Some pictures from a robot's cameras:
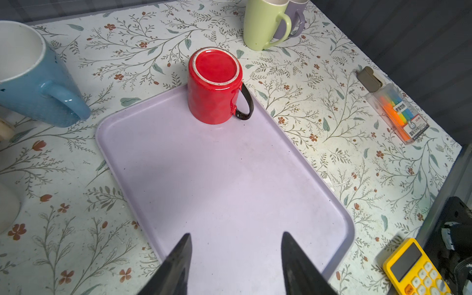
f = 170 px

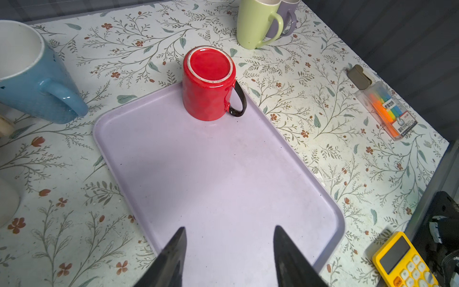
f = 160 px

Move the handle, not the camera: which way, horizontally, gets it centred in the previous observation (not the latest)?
Right.
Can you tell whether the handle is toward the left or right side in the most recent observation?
Left.
